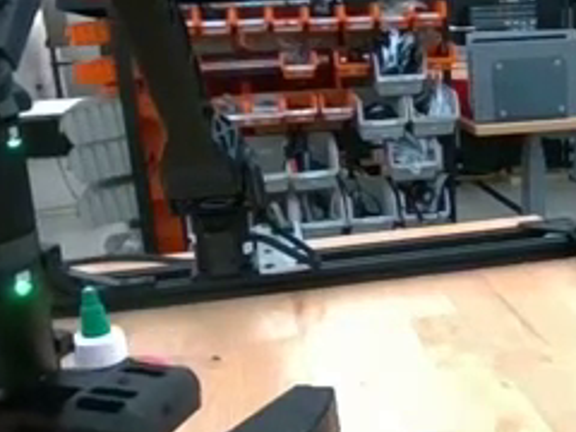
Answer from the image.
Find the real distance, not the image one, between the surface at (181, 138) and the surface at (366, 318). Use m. ~0.2 m
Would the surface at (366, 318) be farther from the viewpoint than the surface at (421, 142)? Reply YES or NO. NO
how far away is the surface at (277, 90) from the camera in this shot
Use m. ~2.3 m
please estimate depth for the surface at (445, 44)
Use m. ~2.2 m
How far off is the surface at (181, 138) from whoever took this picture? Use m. ~0.7 m
